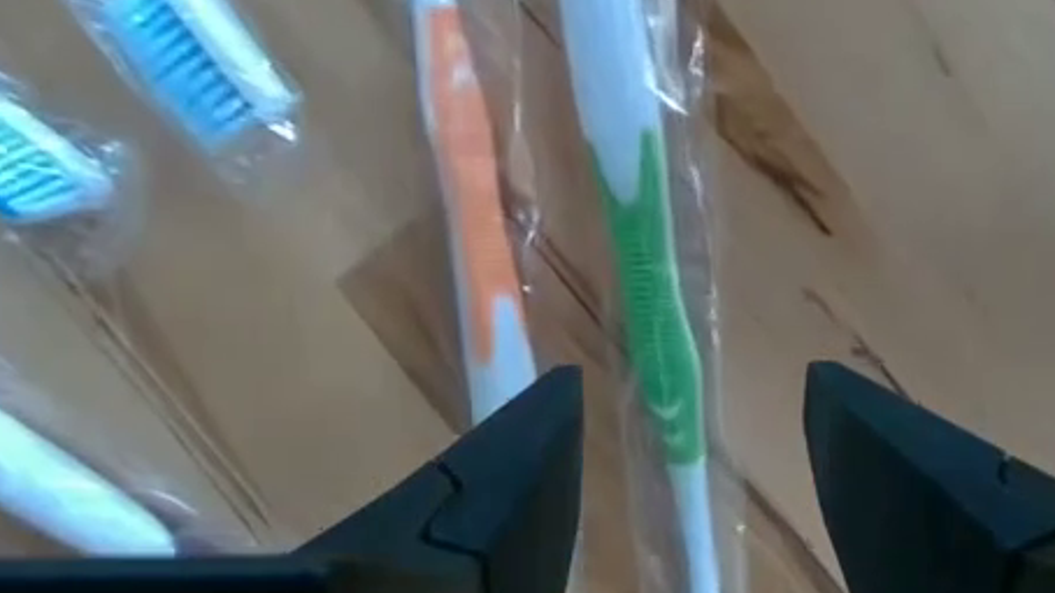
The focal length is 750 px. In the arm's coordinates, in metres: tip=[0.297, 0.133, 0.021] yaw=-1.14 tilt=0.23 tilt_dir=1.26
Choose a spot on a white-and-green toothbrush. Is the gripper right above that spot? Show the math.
White-and-green toothbrush: at (656, 284)
Going straight down, the gripper lands at: (720, 332)
Gap right in the picture ≈ -0.011 m
Gap up in the picture ≈ 0.010 m
Picture right, in the arm's axes = (cos(yaw), sin(yaw)) = (cos(-1.14), sin(-1.14)) = (0.418, -0.909)
Picture up, in the arm's axes = (-sin(yaw), cos(yaw)) = (0.909, 0.418)
Move = gap right · picture right + gap up · picture up = -0.011 · (0.418, -0.909) + 0.010 · (0.909, 0.418) = (0.004, 0.014) m
Goal = tip + move = (0.297, 0.133) + (0.004, 0.014) = (0.301, 0.147) m
Length of the move = √(0.004² + 0.014²) = 0.015 m
Lined up (within 0.02 m)? 0.015 < 0.02, so yes
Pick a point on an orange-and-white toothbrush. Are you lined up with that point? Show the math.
Orange-and-white toothbrush: at (470, 191)
Going straight down, the gripper lands at: (720, 332)
Gap right in the picture ≈ -0.045 m
Gap up in the picture ≈ 0.025 m
Picture right, in the arm's axes = (cos(yaw), sin(yaw)) = (cos(-1.14), sin(-1.14)) = (0.418, -0.909)
Picture up, in the arm's axes = (-sin(yaw), cos(yaw)) = (0.909, 0.418)
Move = gap right · picture right + gap up · picture up = -0.045 · (0.418, -0.909) + 0.025 · (0.909, 0.418) = (0.004, 0.051) m
Goal = tip + move = (0.297, 0.133) + (0.004, 0.051) = (0.301, 0.184) m
Length of the move = √(0.004² + 0.051²) = 0.051 m
Lined up (within 0.02 m)? 0.051 ≥ 0.02, so no
